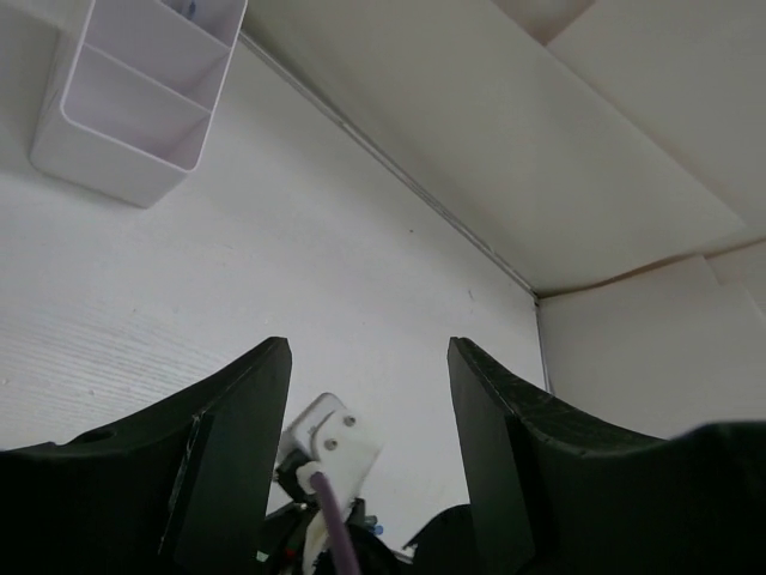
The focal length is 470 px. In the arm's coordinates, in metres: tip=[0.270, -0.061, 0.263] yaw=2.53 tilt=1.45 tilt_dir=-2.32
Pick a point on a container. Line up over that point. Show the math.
Container: at (133, 101)
Where the gripper would land: (77, 449)
Gap right in the image ≈ -0.049 m (measured in the arm's xy plane; from this camera angle, the point appears right of the landing spot)
Gap up in the image ≈ 0.238 m
Image right, in the arm's axes = (cos(yaw), sin(yaw)) = (cos(2.53), sin(2.53)) = (-0.819, 0.574)
Image up, in the arm's axes = (-sin(yaw), cos(yaw)) = (-0.574, -0.819)
Move = gap right * image right + gap up * image up = -0.049 * (-0.819, 0.574) + 0.238 * (-0.574, -0.819) = (-0.096, -0.223) m
New position = tip + move = (0.270, -0.061) + (-0.096, -0.223) = (0.174, -0.284) m
Distance to move = sqrt((-0.096)^2 + (-0.223)^2) = 0.243 m
Lined up before moving (within 0.02 m)? 0.243 >= 0.02, so no
